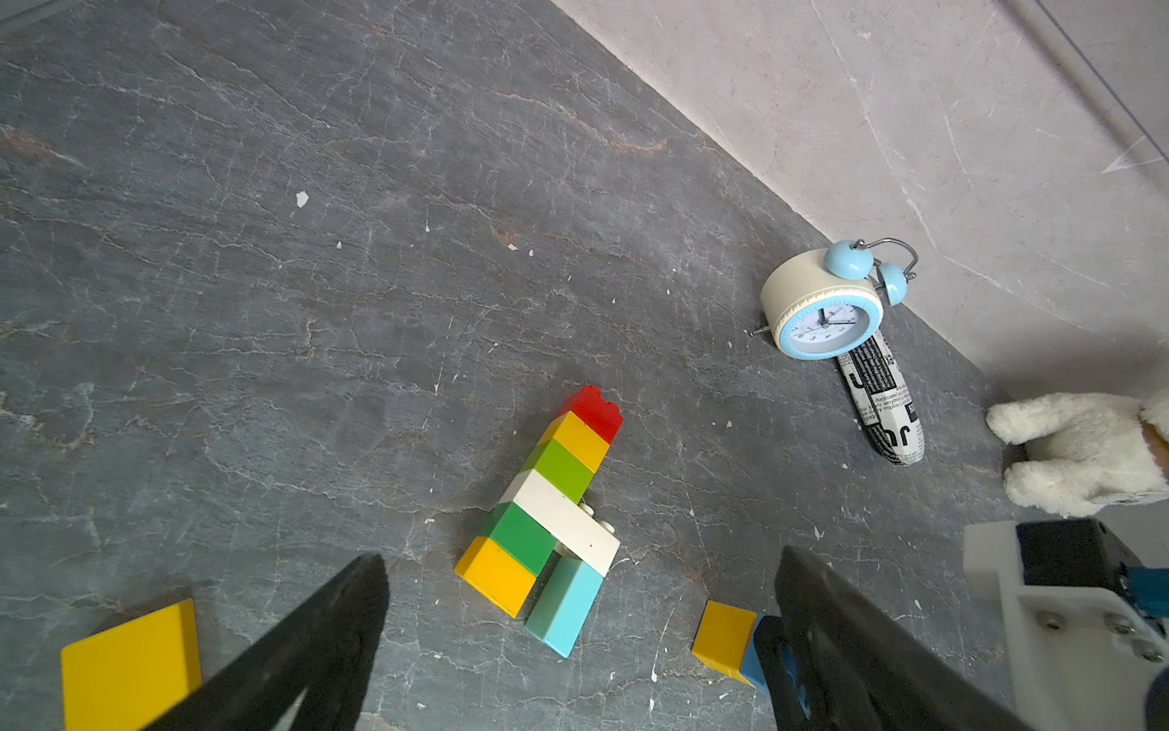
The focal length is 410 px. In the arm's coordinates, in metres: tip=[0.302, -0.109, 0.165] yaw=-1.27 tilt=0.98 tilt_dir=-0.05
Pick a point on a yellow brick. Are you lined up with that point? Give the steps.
Yellow brick: at (489, 569)
Where the gripper would land if lowered vertically: (467, 565)
Offset right in the image ≈ 0.010 m
Offset up in the image ≈ -0.002 m
Image right, in the arm's axes = (cos(yaw), sin(yaw)) = (cos(-1.27), sin(-1.27)) = (0.296, -0.955)
Image up, in the arm's axes = (-sin(yaw), cos(yaw)) = (0.955, 0.296)
Move = offset right · image right + offset up · image up = 0.010 · (0.296, -0.955) + (-0.002) · (0.955, 0.296) = (0.001, -0.010) m
Target = tip + move = (0.302, -0.109) + (0.001, -0.010) = (0.303, -0.119) m
Distance to move = √(0.001² + (-0.010)²) = 0.010 m
Lined up (within 0.02 m)? 0.010 < 0.02, so yes
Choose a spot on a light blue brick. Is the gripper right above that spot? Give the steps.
Light blue brick: at (566, 600)
Where the gripper would land if lowered vertically: (467, 565)
Offset right in the image ≈ 0.051 m
Offset up in the image ≈ -0.016 m
Image right, in the arm's axes = (cos(yaw), sin(yaw)) = (cos(-1.27), sin(-1.27)) = (0.296, -0.955)
Image up, in the arm's axes = (-sin(yaw), cos(yaw)) = (0.955, 0.296)
Move = offset right · image right + offset up · image up = 0.051 · (0.296, -0.955) + (-0.016) · (0.955, 0.296) = (0.000, -0.053) m
Target = tip + move = (0.302, -0.109) + (0.000, -0.053) = (0.302, -0.162) m
Distance to move = √(0.000² + (-0.053)²) = 0.053 m
Lined up (within 0.02 m)? 0.053 ≥ 0.02, so no
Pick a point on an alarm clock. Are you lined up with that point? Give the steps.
Alarm clock: at (822, 293)
Where the gripper would land if lowered vertically: (467, 565)
Offset right in the image ≈ 0.242 m
Offset up in the image ≈ 0.175 m
Image right, in the arm's axes = (cos(yaw), sin(yaw)) = (cos(-1.27), sin(-1.27)) = (0.296, -0.955)
Image up, in the arm's axes = (-sin(yaw), cos(yaw)) = (0.955, 0.296)
Move = offset right · image right + offset up · image up = 0.242 · (0.296, -0.955) + 0.175 · (0.955, 0.296) = (0.239, -0.179) m
Target = tip + move = (0.302, -0.109) + (0.239, -0.179) = (0.541, -0.288) m
Distance to move = √(0.239² + (-0.179)²) = 0.299 m
Lined up (within 0.02 m)? 0.299 ≥ 0.02, so no
